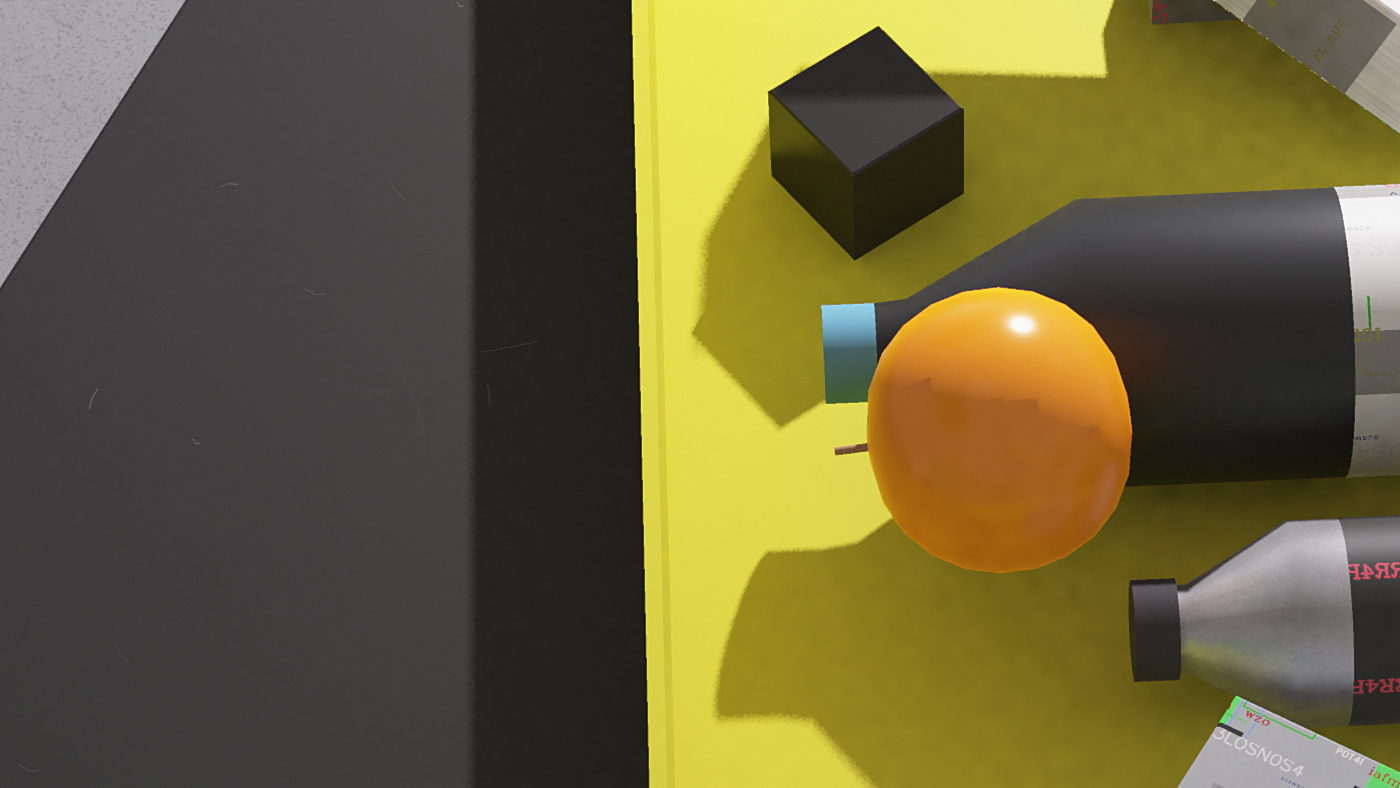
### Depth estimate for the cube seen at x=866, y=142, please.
1.60 metres

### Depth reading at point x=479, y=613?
1.56 metres

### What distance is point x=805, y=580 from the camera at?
1.56 metres

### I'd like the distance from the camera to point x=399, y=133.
1.67 metres

